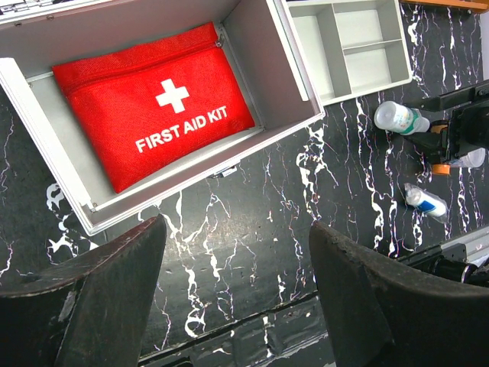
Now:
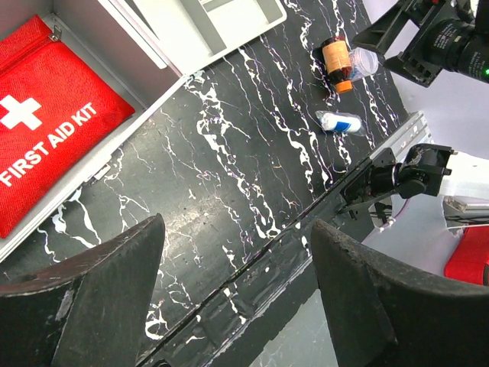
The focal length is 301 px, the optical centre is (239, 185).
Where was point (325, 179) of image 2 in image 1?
[391, 250]
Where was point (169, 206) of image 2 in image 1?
[247, 220]
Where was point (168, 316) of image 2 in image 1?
[208, 320]
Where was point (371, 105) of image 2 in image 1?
[460, 196]
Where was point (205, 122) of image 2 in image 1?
[305, 156]
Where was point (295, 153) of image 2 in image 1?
[372, 214]
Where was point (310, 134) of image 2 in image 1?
[392, 203]
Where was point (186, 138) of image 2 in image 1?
[285, 164]
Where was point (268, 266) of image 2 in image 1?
[310, 312]
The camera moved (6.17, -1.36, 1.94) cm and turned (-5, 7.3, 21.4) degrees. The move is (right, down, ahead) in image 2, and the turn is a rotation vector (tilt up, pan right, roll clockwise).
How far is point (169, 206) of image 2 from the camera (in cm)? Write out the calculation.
Match in image 1: (247, 220)
Lens distortion: small
Without the rotation = (247, 220) rotated by (5, -7.3, -21.4) degrees = (217, 196)
Disparity in x = 217 − 169 = 48 px
Pixels from centre = 217 − 239 = -22 px
Depth = (focal length × move right − pixels from centre × move ahead) / disparity = (301 × 6.17 − (-22) × 1.94) / 48 = (1857.17 − (-42.68)) / 48 = 1899.85 / 48 = 39.6 cm
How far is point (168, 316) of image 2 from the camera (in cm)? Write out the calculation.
Match in image 1: (208, 320)
Lens distortion: small
Without the rotation = (208, 320) rotated by (5, -7.3, -21.4) degrees = (217, 300)
Disparity in x = 217 − 168 = 49 px
Pixels from centre = 217 − 239 = -22 px
Depth = (focal length × move right − pixels from centre × move ahead) / disparity = (301 × 6.17 − (-22) × 1.94) / 49 = (1857.17 − (-42.68)) / 49 = 1899.85 / 49 = 38.8 cm
